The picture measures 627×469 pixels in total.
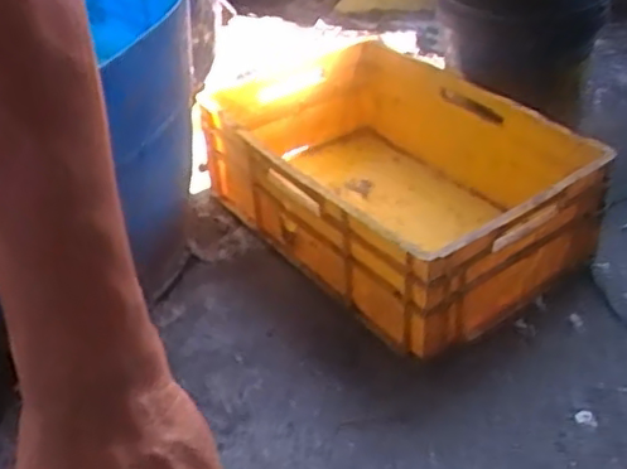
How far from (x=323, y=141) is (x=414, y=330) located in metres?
0.54

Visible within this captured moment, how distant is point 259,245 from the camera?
1354mm

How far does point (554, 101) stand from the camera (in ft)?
4.13

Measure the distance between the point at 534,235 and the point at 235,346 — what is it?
0.46m

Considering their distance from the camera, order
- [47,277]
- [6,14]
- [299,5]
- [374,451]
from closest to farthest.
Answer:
[6,14], [47,277], [374,451], [299,5]

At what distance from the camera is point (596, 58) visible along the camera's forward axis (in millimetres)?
1761

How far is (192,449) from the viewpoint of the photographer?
344mm

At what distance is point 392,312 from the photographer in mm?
1114

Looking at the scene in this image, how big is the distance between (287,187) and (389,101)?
0.36 meters

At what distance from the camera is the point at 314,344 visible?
114.2cm

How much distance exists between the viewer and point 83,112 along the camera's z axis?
0.30 metres

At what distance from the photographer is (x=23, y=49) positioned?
11.24 inches

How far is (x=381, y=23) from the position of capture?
2014mm

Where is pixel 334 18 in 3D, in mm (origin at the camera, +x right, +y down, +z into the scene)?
(57, -579, 2068)

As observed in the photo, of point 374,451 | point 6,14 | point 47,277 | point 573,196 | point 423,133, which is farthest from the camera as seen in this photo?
point 423,133

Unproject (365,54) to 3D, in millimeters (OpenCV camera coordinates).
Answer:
(98, -339, 1459)

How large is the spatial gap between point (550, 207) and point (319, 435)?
44.0 centimetres

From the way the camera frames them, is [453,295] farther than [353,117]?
No

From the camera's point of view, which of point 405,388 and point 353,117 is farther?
point 353,117

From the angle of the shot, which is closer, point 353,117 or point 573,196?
point 573,196

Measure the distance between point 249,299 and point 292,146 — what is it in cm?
37.8

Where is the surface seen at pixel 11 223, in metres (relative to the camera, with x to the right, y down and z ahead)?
(-0.122, -0.004, 0.317)

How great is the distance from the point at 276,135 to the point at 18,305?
3.851 ft
